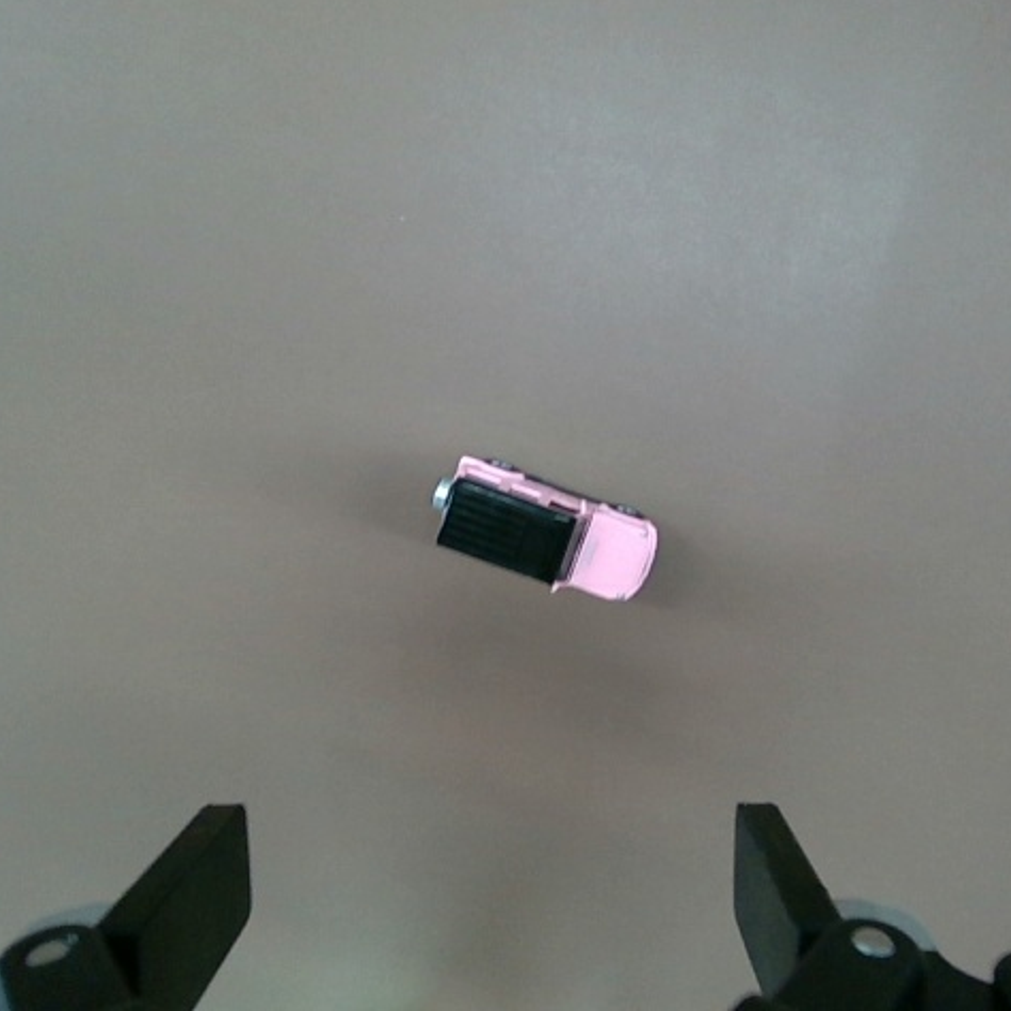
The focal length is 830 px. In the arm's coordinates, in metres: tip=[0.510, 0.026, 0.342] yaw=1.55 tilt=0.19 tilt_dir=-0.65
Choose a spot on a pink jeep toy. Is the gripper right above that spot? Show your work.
Pink jeep toy: at (508, 519)
Spot straight below the gripper: (591, 475)
Offset right in the image ≈ -0.044 m
Offset up in the image ≈ -0.015 m
Image right, in the arm's axes = (cos(yaw), sin(yaw)) = (cos(1.55), sin(1.55)) = (0.021, 1.000)
Image up, in the arm's axes = (-sin(yaw), cos(yaw)) = (-1.000, 0.021)
Move = offset right × image right + offset up × image up = -0.044 × (0.021, 1.000) + (-0.015) × (-1.000, 0.021) = (0.014, -0.044) m
Target = tip + move = (0.510, 0.026) + (0.014, -0.044) = (0.524, -0.018) m
Length of the move = √(0.014² + (-0.044)²) = 0.046 m
Lined up (within 0.02 m)? 0.046 ≥ 0.02, so no
